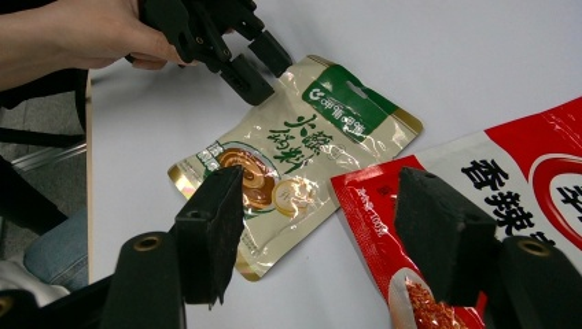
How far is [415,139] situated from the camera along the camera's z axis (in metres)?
0.24

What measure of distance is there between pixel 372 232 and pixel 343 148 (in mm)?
73

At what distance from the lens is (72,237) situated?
35.7 cm

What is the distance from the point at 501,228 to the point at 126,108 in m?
0.34

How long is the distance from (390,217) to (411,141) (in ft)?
0.24

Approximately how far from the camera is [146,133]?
0.950 ft

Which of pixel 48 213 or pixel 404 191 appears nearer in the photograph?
pixel 404 191

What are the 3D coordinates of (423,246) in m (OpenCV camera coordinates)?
(0.037, 0.023, 0.084)

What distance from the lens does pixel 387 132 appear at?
0.787 ft

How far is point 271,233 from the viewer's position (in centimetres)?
21.0

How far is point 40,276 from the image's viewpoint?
345mm

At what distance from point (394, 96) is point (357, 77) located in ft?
0.13

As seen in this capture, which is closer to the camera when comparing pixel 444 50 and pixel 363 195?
pixel 363 195

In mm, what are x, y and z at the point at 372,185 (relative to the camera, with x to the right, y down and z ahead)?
(58, 15, 212)

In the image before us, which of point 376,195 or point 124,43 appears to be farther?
point 124,43

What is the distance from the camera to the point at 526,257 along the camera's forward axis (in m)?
0.06

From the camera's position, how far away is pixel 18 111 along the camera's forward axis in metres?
1.33

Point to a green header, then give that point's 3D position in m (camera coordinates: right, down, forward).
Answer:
(343, 102), at (0.045, -0.054, 0.256)

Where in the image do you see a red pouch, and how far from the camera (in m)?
[496, 185], 0.200 m
